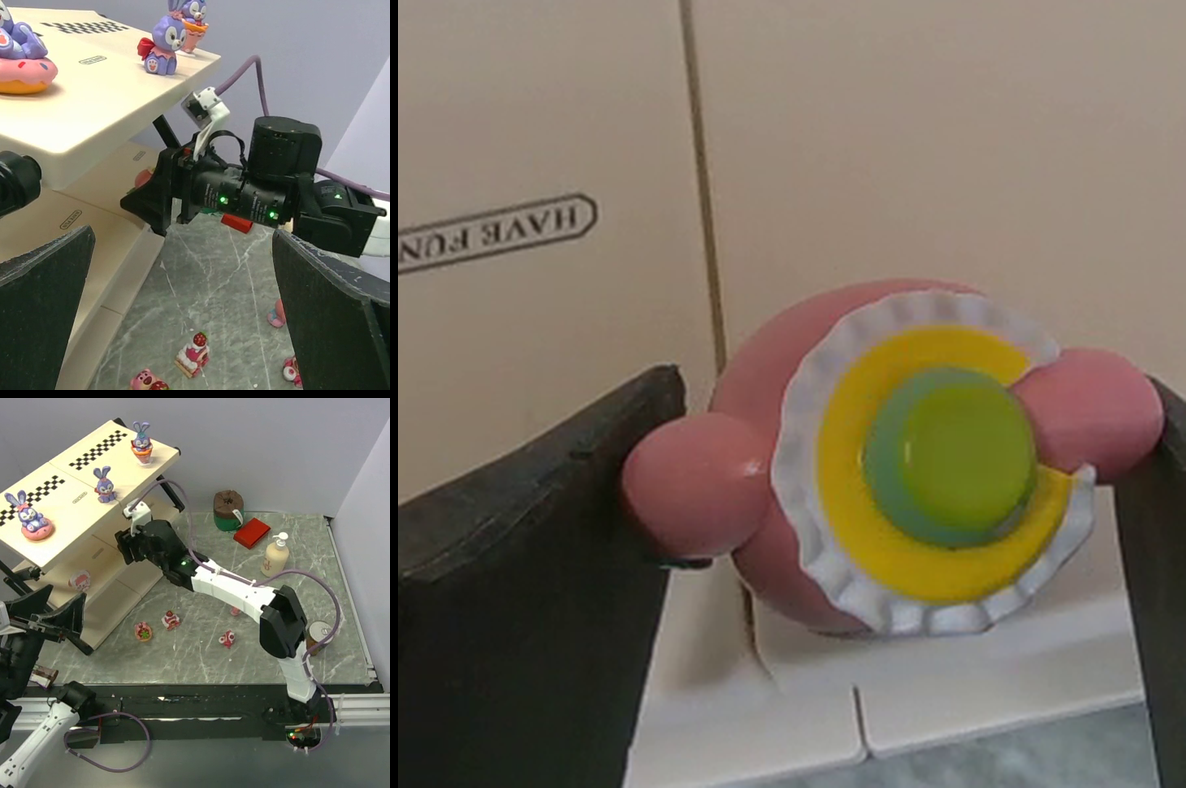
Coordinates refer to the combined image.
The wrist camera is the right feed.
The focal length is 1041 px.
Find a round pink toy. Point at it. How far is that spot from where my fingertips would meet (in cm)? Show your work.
Where the fingertips would meet: pixel (896, 395), depth ≈ 14.9 cm
Round pink toy: pixel (941, 458), depth ≈ 9.9 cm
Ahead = object depth − fingertip depth = 9.9 − 14.9 = -5.0 cm
Right of the fingertips ≈ 0.6 cm
Down from the fingertips ≈ 0.0 cm
Total distance = √(ahead² + right² + down²) = √((-5.0)² + 0.6² + 0.0²) = 5.0 cm
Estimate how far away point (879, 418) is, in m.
0.101
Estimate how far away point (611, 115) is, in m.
0.208
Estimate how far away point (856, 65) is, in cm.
21.4
